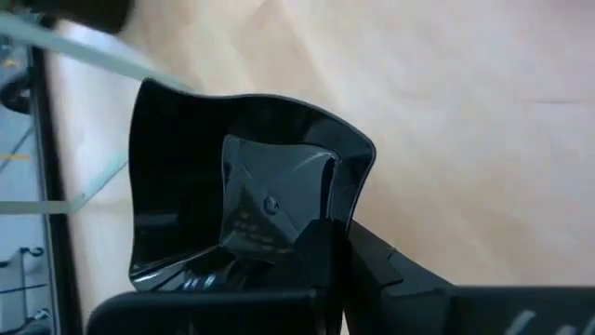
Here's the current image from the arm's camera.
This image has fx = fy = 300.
[request] What's the depth to the spot at pixel (400, 271)?
[reply] Around 0.064 metres
[request] At what distance from the camera does the curved-rim plate located at (243, 195) appear?
[reply] Around 0.147 metres
[request] Say which is more distant from the camera: the spot at pixel (252, 202) or the spot at pixel (130, 109).
[reply] The spot at pixel (130, 109)
[request] distance the spot at pixel (227, 19) and the curved-rim plate located at (243, 195)
[reply] Around 0.177 metres
[request] Let me know the depth of the spot at pixel (227, 19).
[reply] Around 0.251 metres
[request] Which of the spot at pixel (390, 26) and the spot at pixel (540, 78) is the camera farther from?
[reply] The spot at pixel (390, 26)
